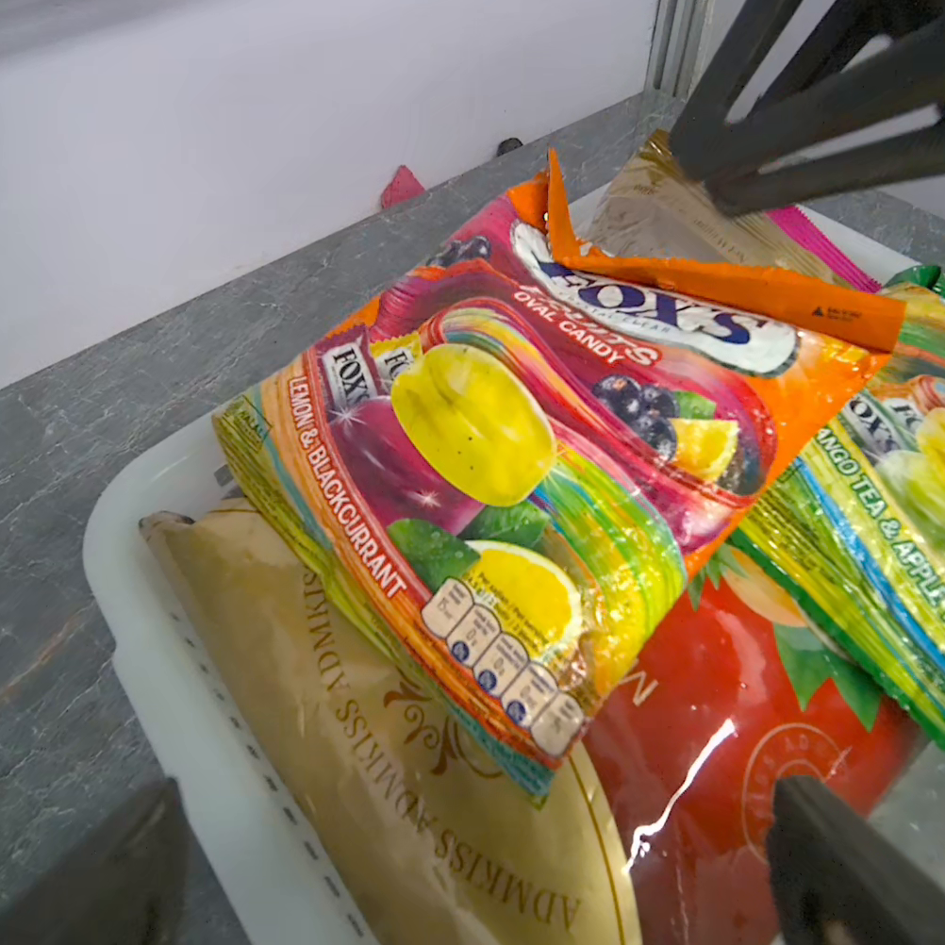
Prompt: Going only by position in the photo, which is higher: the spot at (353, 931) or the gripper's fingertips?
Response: In the photo, the gripper's fingertips appear higher than the spot at (353, 931).

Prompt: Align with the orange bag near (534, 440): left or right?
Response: Measured against the claw, the orange bag lies right.

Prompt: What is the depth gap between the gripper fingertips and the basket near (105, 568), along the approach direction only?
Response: In the pointing direction, the distance still to close between the jaws and the basket is 10.4 centimeters.

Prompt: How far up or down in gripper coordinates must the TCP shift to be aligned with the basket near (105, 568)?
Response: The gripper's vertical error to the basket near (105, 568), expressed in its own frame, is 3.6 centimeters down.

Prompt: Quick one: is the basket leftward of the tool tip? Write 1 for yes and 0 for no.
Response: 1

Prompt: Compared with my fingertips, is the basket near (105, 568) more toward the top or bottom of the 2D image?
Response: The basket near (105, 568) is nearer the top of the 2D image than the fingertips.

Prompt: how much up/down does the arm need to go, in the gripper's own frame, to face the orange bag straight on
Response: Relative to where the jaws point in the wrist view, the orange bag is 1.7 centimeters up.

